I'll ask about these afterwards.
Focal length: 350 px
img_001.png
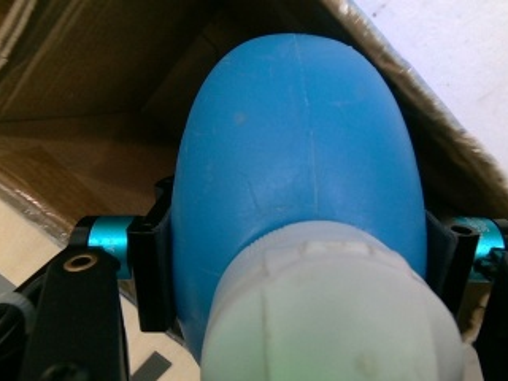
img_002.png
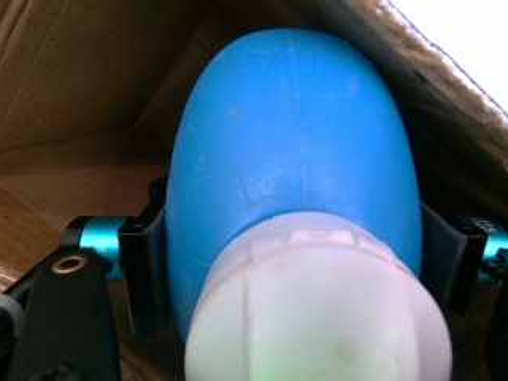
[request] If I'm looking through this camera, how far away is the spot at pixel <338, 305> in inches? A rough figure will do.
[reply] 2 inches
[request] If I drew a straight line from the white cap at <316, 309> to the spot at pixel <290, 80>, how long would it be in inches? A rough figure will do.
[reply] 2 inches
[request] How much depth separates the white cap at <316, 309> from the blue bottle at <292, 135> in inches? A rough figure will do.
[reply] 1 inch
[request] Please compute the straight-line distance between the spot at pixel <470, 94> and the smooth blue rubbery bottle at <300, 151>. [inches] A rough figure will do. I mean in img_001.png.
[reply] 9 inches
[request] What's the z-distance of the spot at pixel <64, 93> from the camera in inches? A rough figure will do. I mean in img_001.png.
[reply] 5 inches
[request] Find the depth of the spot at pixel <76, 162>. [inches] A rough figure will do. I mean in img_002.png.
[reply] 5 inches
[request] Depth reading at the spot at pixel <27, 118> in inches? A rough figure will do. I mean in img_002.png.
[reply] 4 inches
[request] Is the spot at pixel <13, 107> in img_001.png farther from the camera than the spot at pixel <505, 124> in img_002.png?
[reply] yes
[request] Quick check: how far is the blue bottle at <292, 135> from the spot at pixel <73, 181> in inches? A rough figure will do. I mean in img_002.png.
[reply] 4 inches
